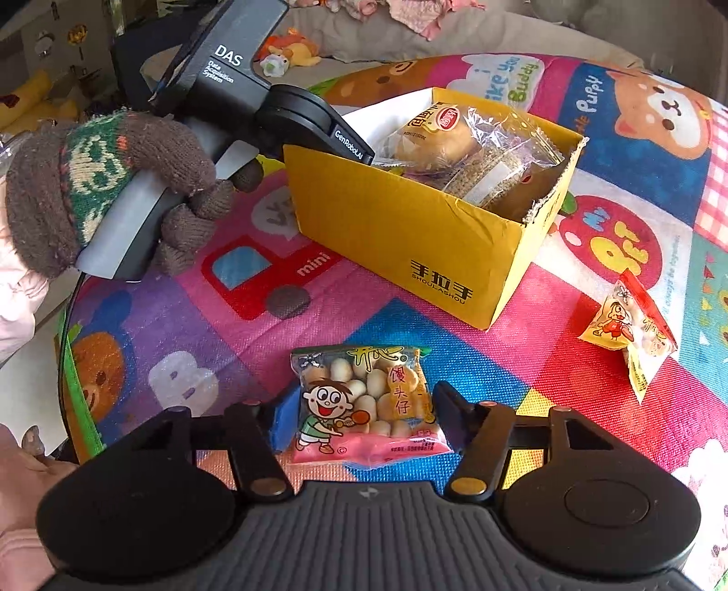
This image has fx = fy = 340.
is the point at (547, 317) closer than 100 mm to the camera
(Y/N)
N

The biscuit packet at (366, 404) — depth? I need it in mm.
It's about 128 mm away.

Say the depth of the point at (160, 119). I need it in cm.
Maybe 13.1 cm.

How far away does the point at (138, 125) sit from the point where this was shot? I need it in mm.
Roughly 122 mm from the viewpoint.

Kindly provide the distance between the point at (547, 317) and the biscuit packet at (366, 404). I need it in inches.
The distance is about 5.6 in.

